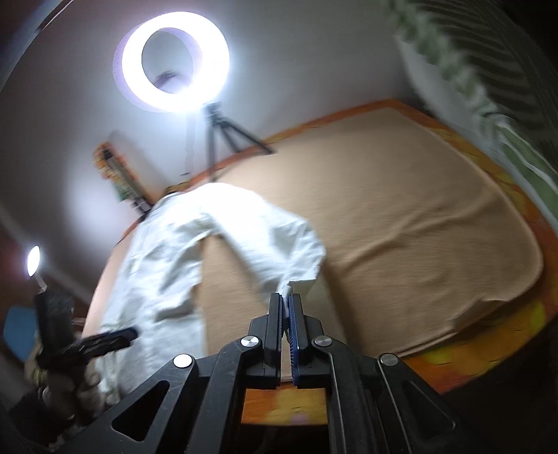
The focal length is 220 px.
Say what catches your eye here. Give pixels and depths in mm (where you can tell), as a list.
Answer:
- glowing ring light [174,63]
- orange-patterned bed [488,353]
- tan blanket [401,210]: 229 mm

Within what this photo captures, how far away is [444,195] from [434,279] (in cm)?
11.9

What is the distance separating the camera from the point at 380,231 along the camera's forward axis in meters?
0.227

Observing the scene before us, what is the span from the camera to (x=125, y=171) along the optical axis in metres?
0.572

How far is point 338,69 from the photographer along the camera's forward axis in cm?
41.5

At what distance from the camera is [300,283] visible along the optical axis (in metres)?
0.153

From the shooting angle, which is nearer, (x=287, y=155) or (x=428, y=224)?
(x=428, y=224)

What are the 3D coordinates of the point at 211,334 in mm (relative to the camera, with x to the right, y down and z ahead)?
(-81, 110, 224)

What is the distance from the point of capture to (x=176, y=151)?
589 millimetres

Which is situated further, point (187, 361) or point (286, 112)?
point (286, 112)

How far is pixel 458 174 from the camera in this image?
21.5 centimetres

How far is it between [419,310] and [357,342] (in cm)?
6.1

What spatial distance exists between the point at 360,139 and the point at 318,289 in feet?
1.034

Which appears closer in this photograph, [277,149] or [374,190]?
[374,190]

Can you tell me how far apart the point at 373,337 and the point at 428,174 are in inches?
9.12

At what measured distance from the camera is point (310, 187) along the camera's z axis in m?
0.339

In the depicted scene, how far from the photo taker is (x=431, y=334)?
12.9 cm

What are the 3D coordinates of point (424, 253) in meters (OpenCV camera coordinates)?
(0.144, 0.013, 0.181)
